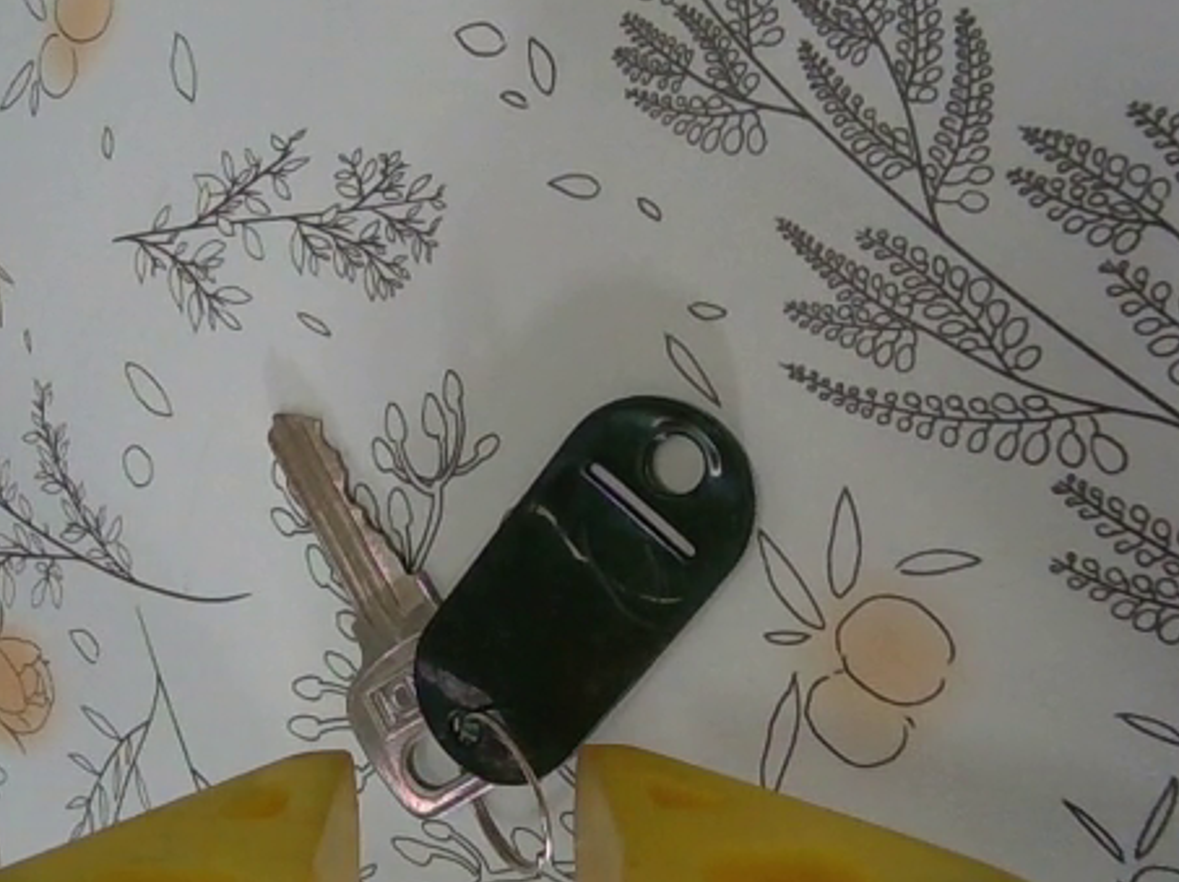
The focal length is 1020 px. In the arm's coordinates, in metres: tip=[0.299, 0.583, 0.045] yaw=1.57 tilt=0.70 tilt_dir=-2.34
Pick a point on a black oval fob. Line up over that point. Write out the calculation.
Black oval fob: at (584, 563)
Going straight down, the gripper lands at: (556, 743)
Gap right in the image ≈ 0.003 m
Gap up in the image ≈ 0.020 m
Image right, in the arm's axes = (cos(yaw), sin(yaw)) = (cos(1.57), sin(1.57)) = (0.001, 1.000)
Image up, in the arm's axes = (-sin(yaw), cos(yaw)) = (-1.000, 0.001)
Move = gap right × image right + gap up × image up = 0.003 × (0.001, 1.000) + 0.020 × (-1.000, 0.001) = (-0.020, 0.003) m
Goal = tip + move = (0.299, 0.583) + (-0.020, 0.003) = (0.279, 0.586) m
Distance to move = √((-0.020)² + 0.003²) = 0.02022 m
Lined up before moving (within 0.02 m)? 0.02022 ≥ 0.02, so no
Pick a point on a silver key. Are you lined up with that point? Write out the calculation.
Silver key: at (352, 615)
Going straight down, the gripper lands at: (556, 743)
Gap right in the image ≈ -0.030 m
Gap up in the image ≈ 0.011 m
Image right, in the arm's axes = (cos(yaw), sin(yaw)) = (cos(1.57), sin(1.57)) = (0.001, 1.000)
Image up, in the arm's axes = (-sin(yaw), cos(yaw)) = (-1.000, 0.001)
Move = gap right × image right + gap up × image up = -0.030 × (0.001, 1.000) + 0.011 × (-1.000, 0.001) = (-0.011, -0.030) m
Goal = tip + move = (0.299, 0.583) + (-0.011, -0.030) = (0.288, 0.553) m
Distance to move = √((-0.011)² + (-0.030)²) = 0.032 m
Lined up (within 0.02 m)? 0.032 ≥ 0.02, so no
